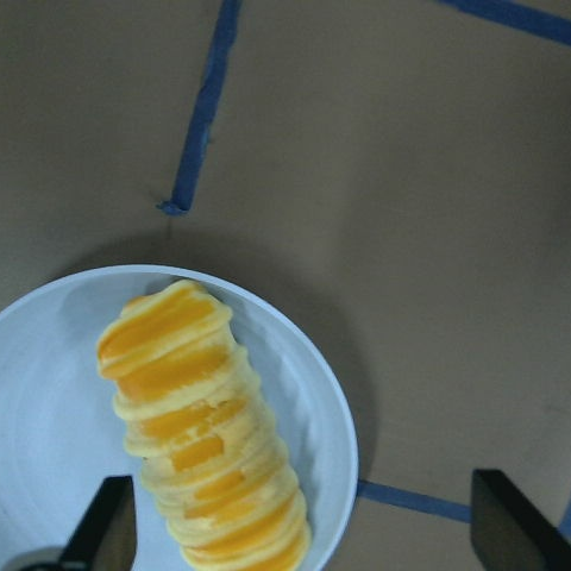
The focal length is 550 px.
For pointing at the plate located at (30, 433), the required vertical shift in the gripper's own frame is down.
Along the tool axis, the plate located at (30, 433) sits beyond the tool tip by 12 cm.
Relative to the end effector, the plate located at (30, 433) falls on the left.
